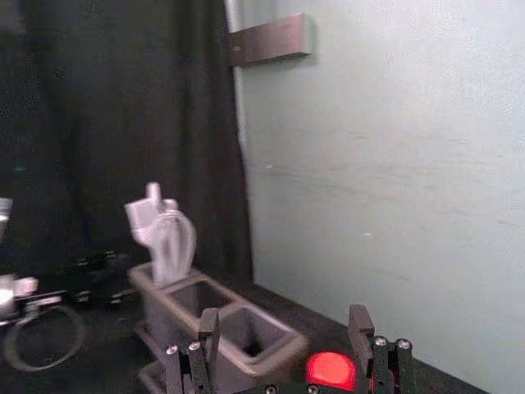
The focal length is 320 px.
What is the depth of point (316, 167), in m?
0.850
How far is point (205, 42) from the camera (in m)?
0.900
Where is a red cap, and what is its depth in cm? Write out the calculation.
Pixel: (329, 368)
Edge pixels: (307, 364), (355, 374)
Apparent span = √((355 - 307)² + (374 - 364)²) = 49 px
Actual span ≈ 3.4 cm
Depth = focal length × actual span / apparent span = 320 × 3.4 / 49 = 22.2 cm
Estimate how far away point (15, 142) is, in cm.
71.8
